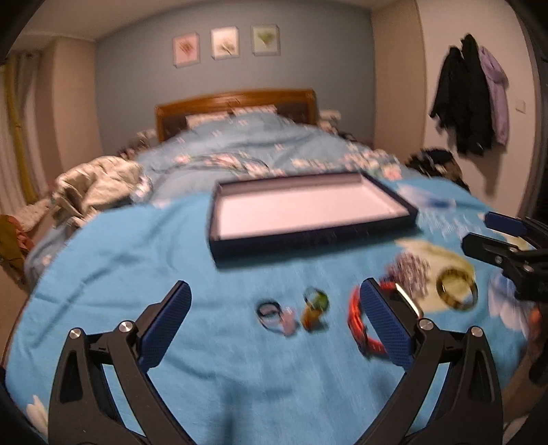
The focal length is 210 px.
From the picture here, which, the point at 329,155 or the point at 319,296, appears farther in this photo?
the point at 329,155

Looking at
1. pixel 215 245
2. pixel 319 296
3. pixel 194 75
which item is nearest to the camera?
pixel 319 296

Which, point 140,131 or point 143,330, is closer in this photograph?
point 143,330

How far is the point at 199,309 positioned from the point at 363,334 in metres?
0.147

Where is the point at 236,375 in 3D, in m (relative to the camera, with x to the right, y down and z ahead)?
(-0.029, 0.114, 0.125)

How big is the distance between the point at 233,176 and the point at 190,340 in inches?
22.18

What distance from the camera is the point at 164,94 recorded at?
1863mm

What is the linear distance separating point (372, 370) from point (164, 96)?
2.710 meters

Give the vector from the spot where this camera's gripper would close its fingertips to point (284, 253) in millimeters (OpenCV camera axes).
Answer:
(11, 3, 120)

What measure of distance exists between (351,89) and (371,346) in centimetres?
275.1

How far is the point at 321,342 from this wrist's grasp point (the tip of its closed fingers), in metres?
0.076

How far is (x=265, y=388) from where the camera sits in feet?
0.381

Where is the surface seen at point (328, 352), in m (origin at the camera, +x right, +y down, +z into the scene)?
(0.042, 0.103, 0.140)

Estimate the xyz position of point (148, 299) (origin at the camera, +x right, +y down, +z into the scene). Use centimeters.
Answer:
(-13.4, 8.2, 18.3)

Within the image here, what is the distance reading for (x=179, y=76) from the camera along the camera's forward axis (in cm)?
178.8

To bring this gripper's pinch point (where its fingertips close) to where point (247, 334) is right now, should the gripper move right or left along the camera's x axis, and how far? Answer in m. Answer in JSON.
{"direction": "left", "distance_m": 0.023}

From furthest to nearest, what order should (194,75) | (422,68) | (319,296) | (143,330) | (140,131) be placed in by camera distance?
(140,131), (194,75), (422,68), (319,296), (143,330)

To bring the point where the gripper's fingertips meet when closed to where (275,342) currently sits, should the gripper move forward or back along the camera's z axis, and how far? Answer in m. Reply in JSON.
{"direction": "forward", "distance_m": 0.021}

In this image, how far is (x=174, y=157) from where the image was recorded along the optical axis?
3.077 ft

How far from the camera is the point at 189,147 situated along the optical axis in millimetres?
1005

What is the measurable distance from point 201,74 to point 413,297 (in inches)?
101.28

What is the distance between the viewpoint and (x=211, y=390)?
0.111 m

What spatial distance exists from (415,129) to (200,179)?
6.920 feet

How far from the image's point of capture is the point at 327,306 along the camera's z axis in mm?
180

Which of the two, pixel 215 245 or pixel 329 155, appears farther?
pixel 329 155

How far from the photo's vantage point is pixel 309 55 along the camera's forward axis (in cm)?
185.0

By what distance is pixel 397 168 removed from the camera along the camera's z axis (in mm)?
775
